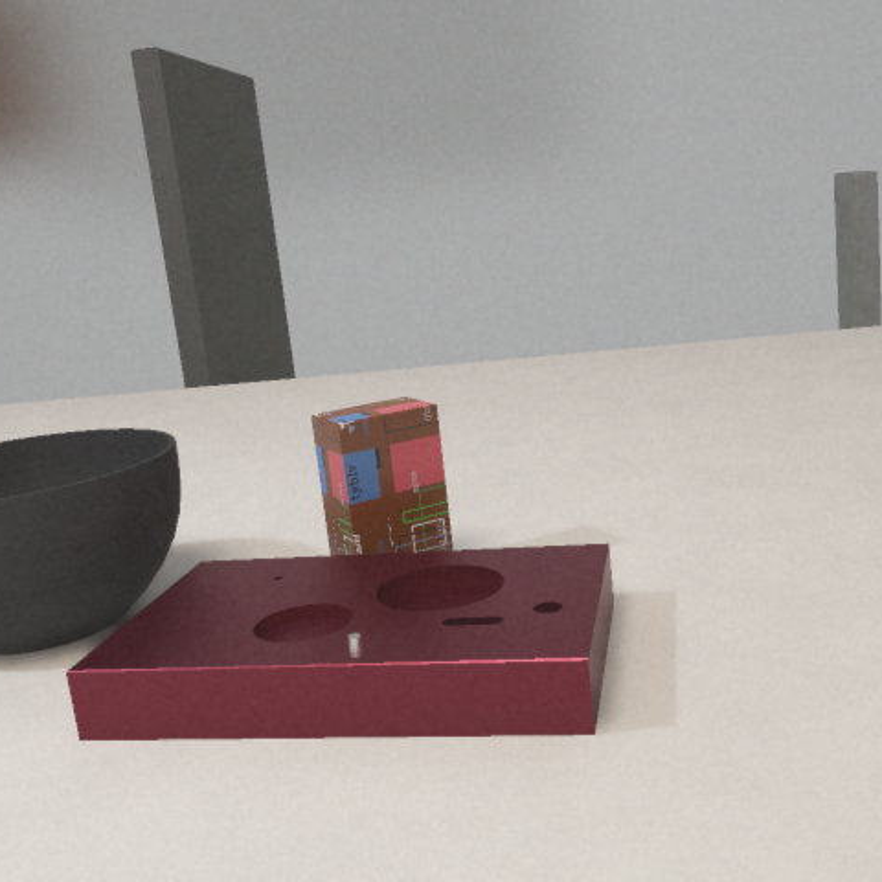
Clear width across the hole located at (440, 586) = 5 centimeters
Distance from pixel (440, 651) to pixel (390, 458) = 14 centimeters
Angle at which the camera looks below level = 12 degrees
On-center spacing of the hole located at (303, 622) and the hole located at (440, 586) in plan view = 6 centimeters
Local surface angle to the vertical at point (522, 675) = 0 degrees
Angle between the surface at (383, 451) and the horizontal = 90 degrees
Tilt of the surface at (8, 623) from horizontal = 54 degrees
